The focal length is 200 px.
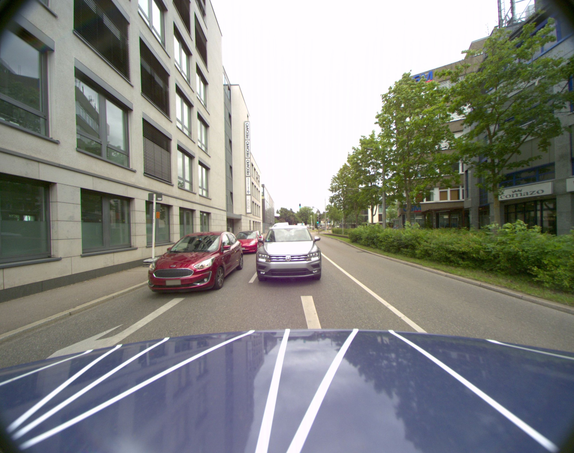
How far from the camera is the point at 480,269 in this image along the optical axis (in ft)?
20.0

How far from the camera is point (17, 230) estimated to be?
15.5 feet

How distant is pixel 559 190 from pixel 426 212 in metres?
13.0

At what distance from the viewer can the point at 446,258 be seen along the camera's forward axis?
6.96m

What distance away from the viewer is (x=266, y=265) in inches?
213

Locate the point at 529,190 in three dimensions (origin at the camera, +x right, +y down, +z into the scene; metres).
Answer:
(15.14, -2.38, 12.67)

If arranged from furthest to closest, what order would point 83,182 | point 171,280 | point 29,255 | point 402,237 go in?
point 402,237 → point 83,182 → point 29,255 → point 171,280

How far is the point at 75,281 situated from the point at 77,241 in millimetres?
1119

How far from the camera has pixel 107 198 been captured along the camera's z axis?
7.03 meters

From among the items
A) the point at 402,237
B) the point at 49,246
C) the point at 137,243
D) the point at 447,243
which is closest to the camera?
the point at 49,246

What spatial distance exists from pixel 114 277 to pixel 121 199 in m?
2.83

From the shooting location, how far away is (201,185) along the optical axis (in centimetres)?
1485

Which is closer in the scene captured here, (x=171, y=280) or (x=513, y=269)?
(x=171, y=280)

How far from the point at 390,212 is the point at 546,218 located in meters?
34.9

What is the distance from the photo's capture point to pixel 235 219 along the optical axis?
26.9 meters

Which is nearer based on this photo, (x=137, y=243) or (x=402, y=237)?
(x=137, y=243)

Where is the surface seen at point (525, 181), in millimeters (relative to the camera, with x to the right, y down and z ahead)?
(15441, -3087, 13135)

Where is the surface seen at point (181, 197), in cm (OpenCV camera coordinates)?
(-614, -181, 1159)

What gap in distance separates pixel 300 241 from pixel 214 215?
1166 cm

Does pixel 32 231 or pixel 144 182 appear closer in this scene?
pixel 32 231

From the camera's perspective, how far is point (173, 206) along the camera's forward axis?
10768 mm

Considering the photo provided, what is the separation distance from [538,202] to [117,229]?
25750mm

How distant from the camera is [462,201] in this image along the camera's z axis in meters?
24.6
